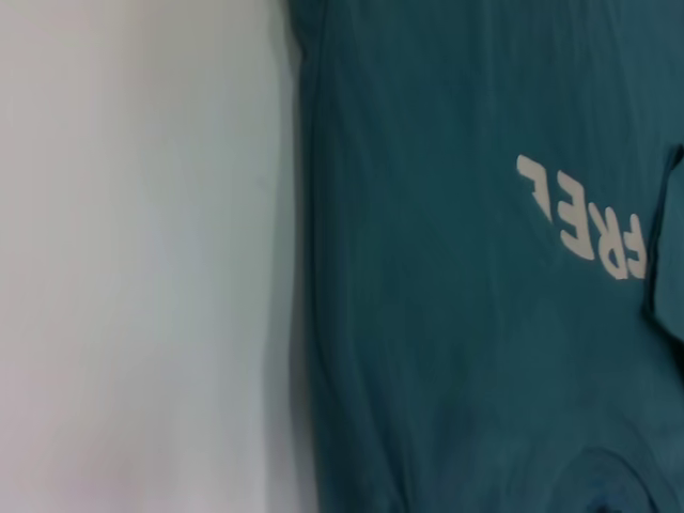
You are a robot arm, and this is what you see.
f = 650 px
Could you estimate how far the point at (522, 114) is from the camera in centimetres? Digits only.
38.5

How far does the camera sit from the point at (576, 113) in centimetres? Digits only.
43.0

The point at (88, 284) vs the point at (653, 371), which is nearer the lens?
point at (88, 284)

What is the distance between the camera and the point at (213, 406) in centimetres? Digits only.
21.9

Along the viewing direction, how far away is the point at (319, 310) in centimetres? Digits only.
25.3

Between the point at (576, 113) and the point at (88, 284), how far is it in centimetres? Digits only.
34.4

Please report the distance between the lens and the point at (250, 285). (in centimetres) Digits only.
24.0

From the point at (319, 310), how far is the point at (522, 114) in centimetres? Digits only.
20.5

